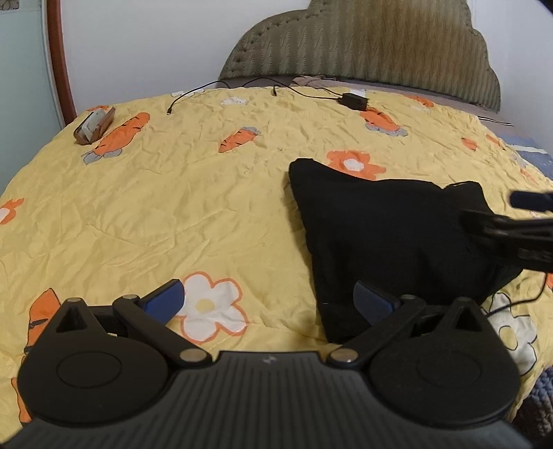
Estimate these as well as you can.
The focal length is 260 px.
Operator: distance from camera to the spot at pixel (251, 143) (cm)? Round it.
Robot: Around 42 centimeters.
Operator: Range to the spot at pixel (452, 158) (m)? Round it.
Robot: Roughly 0.43 meters from the viewpoint.
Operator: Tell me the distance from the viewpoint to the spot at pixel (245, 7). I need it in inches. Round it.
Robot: That's 33 inches.
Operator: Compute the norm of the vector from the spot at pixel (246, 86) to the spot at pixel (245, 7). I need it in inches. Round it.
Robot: About 15 inches apart.
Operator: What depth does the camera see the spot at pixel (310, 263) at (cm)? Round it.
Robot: About 24 centimeters from the camera.
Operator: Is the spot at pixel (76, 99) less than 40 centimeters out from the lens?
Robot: No.
